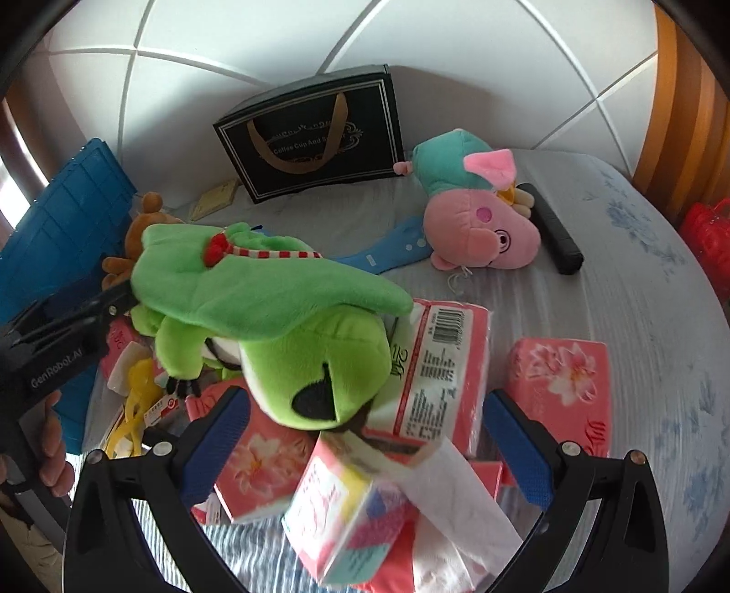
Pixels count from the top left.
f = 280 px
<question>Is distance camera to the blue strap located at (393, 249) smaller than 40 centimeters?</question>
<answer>yes</answer>
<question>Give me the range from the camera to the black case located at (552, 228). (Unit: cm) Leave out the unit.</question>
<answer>27.0</answer>
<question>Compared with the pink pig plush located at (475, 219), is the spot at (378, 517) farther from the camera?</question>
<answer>no</answer>
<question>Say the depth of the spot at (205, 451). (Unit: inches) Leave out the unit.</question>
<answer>2.7</answer>
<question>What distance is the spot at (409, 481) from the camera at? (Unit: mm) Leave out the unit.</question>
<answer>124</answer>
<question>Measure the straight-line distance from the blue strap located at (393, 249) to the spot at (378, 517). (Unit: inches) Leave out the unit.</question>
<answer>10.5</answer>
